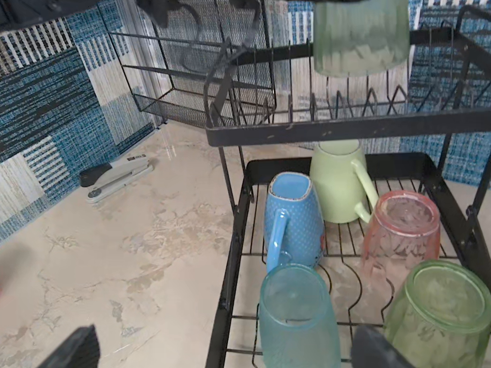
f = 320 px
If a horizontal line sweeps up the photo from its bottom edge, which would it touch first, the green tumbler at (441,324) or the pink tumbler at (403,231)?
The green tumbler
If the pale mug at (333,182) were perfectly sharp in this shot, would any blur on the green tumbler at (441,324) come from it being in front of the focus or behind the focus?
In front of the focus
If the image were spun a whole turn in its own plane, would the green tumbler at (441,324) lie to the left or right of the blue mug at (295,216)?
Right
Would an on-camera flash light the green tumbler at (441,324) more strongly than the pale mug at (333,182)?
Yes
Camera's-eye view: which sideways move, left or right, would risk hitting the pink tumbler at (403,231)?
Right
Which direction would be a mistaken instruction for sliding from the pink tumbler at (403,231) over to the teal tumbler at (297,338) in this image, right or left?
Right
